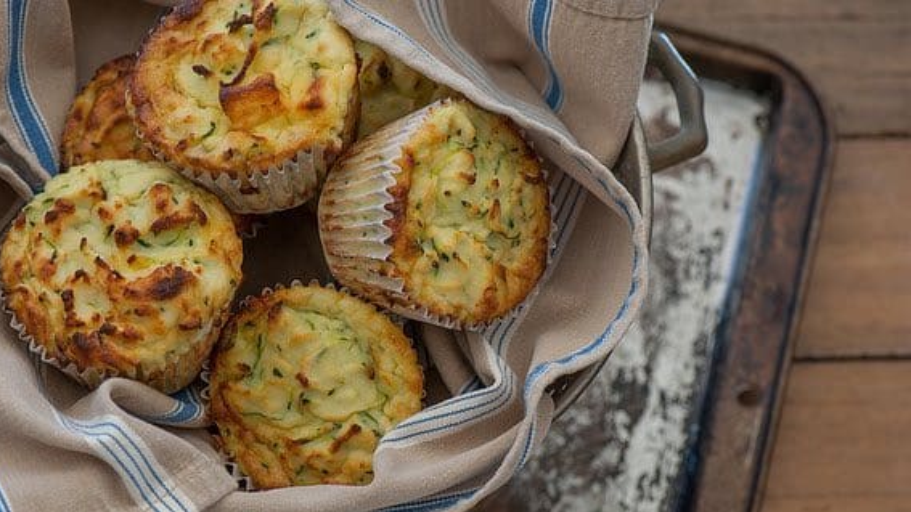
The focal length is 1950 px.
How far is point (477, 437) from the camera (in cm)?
61.0
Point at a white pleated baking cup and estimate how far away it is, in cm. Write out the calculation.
Pixel: (370, 219)
Edges: (355, 143), (402, 315)
Apparent span = √((402 - 355)² + (315 - 143)²) = 178 px
True span ≈ 5.6 cm
Depth = focal length · true span / apparent span = 1950 · 5.6 / 178 = 61.3 cm
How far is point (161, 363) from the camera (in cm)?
59.3
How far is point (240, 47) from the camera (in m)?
0.605
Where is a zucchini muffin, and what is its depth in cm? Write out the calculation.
Pixel: (121, 273)
Edges: (2, 254), (233, 292)
Apparent span = √((233 - 2)² + (292 - 254)²) = 234 px
True span ≈ 7.1 cm
Depth = focal length · true span / apparent span = 1950 · 7.1 / 234 = 59.2 cm
